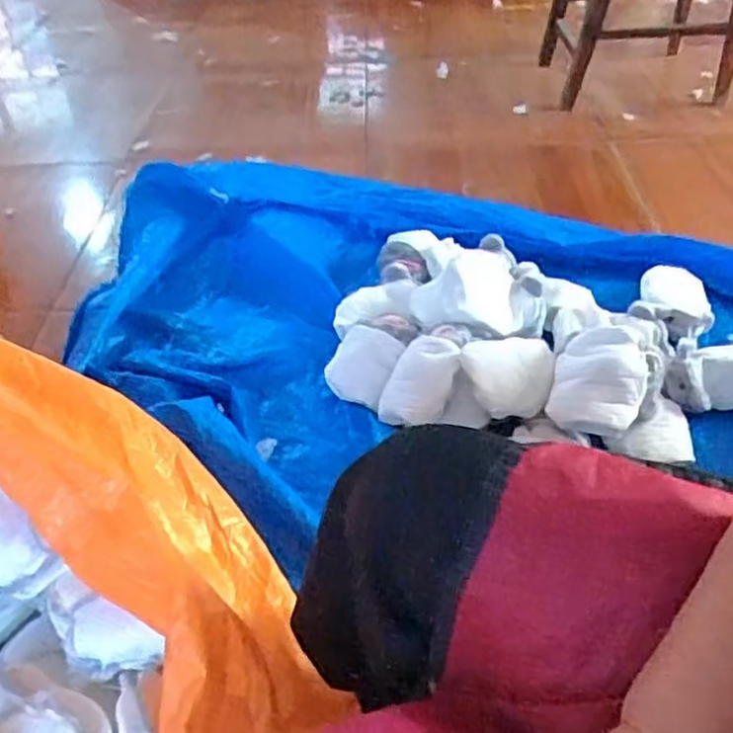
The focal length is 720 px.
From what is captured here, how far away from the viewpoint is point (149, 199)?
135.5 centimetres

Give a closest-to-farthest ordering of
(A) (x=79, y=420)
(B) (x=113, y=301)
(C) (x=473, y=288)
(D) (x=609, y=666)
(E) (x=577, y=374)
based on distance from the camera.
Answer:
1. (D) (x=609, y=666)
2. (A) (x=79, y=420)
3. (E) (x=577, y=374)
4. (C) (x=473, y=288)
5. (B) (x=113, y=301)

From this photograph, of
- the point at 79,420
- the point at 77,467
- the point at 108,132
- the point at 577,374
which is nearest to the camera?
the point at 77,467

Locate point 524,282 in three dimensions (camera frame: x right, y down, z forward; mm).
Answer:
(249, -134, 1135)

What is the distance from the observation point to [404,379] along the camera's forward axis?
1014 mm

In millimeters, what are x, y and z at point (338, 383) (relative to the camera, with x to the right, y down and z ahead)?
(-43, 26, 1095)

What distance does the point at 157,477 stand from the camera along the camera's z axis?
28.17 inches

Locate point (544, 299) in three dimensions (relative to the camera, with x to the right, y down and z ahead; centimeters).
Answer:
(27.8, -10.4, 111.8)

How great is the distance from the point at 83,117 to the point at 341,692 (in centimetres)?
180.8

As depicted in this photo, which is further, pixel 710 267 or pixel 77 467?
pixel 710 267

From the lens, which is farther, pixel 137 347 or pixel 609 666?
pixel 137 347

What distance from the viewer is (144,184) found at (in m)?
1.373

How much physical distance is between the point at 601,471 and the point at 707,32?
1.765 metres

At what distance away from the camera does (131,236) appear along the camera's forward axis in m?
1.316

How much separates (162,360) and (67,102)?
3.885 feet

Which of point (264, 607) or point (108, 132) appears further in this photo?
point (108, 132)

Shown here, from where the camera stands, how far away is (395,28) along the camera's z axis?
7.587 feet

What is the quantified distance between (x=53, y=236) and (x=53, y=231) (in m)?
0.024

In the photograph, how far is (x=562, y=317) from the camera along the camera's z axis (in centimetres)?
116.6

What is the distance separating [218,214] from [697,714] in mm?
1182

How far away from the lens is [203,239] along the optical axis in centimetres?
131.8

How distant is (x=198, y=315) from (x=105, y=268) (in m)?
0.405

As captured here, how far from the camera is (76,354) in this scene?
47.74 inches
